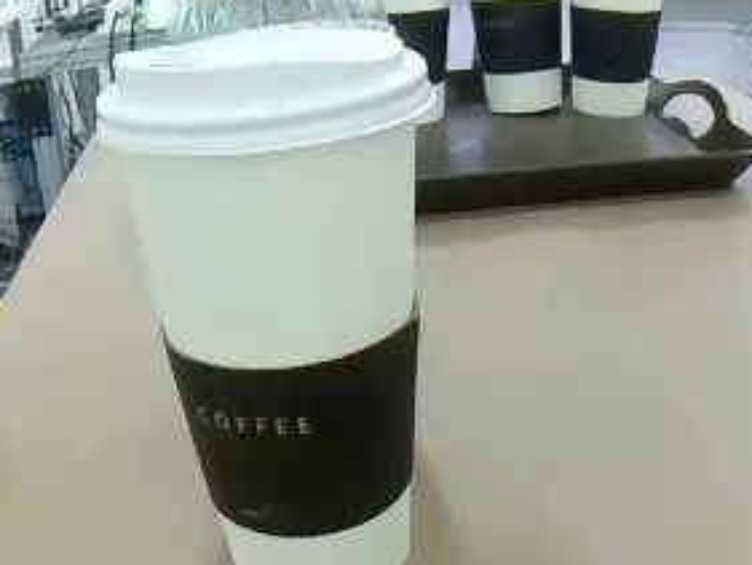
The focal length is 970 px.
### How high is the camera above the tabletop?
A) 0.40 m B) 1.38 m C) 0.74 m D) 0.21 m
D

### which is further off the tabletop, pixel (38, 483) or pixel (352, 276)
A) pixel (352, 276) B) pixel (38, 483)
A

